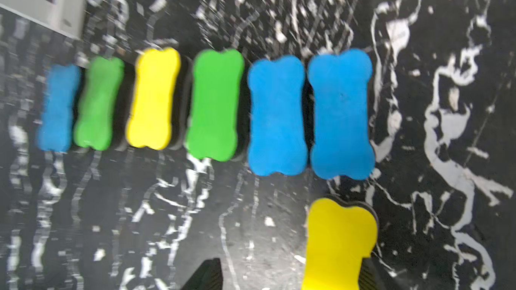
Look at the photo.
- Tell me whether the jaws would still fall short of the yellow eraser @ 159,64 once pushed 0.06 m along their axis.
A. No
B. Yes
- B
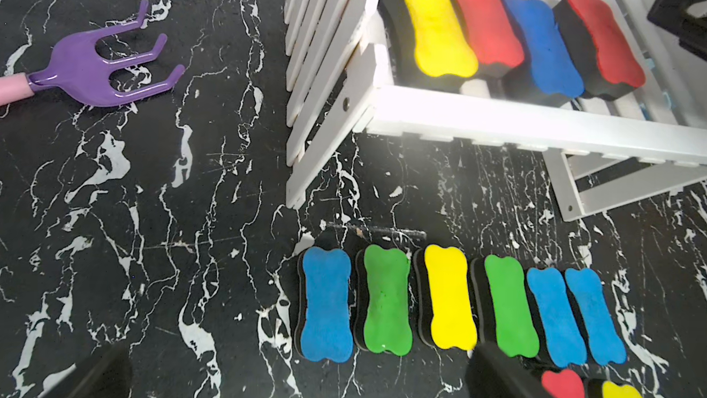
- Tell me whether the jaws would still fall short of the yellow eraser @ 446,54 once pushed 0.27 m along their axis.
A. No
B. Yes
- A
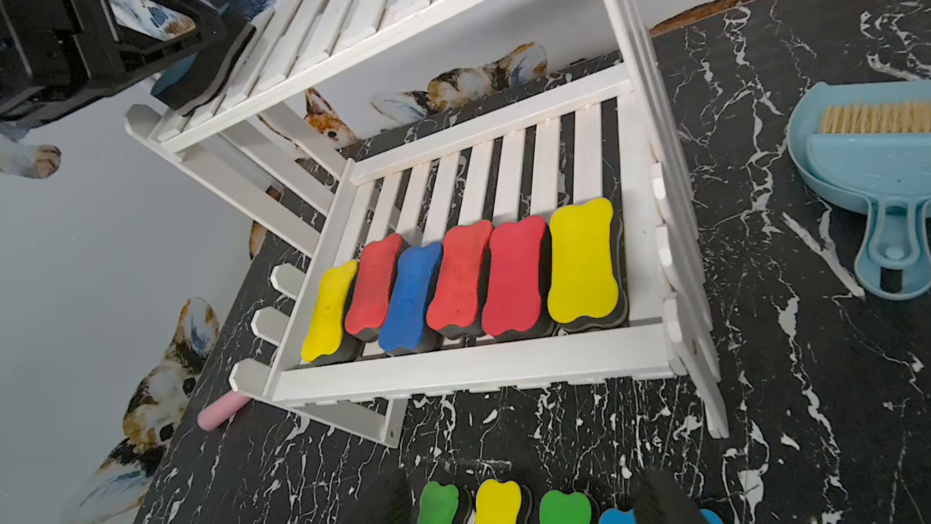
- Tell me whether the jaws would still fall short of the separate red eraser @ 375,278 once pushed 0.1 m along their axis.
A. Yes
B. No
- A
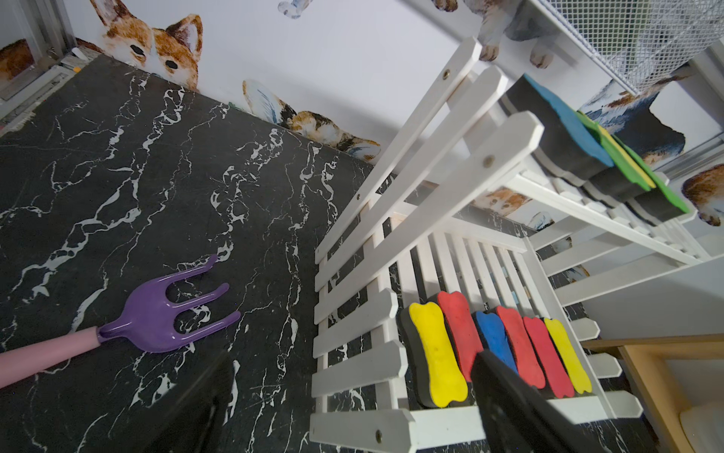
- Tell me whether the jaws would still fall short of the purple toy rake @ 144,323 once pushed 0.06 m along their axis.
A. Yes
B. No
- A
